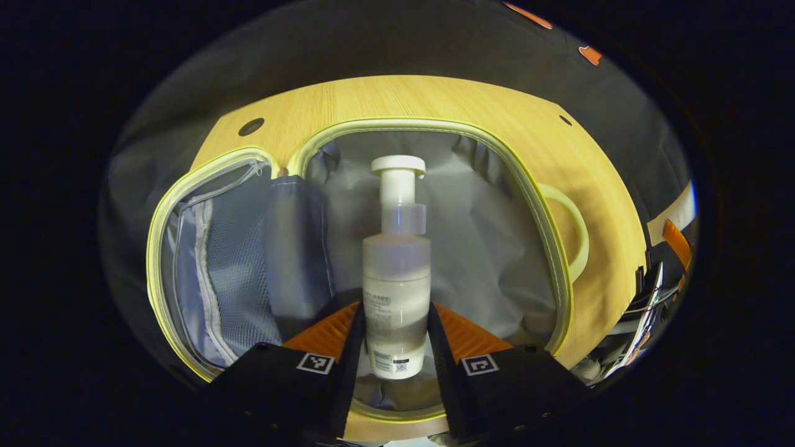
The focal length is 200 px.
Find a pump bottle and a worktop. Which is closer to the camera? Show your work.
Pump bottle: pixel (396, 292), depth ≈ 11.3 cm
Worktop: pixel (398, 99), depth ≈ 30.0 cm
Comparison: 11.3 < 30.0
Closer: pump bottle
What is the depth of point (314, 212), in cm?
17.4
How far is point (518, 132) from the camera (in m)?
0.275
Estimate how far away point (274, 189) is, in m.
0.142
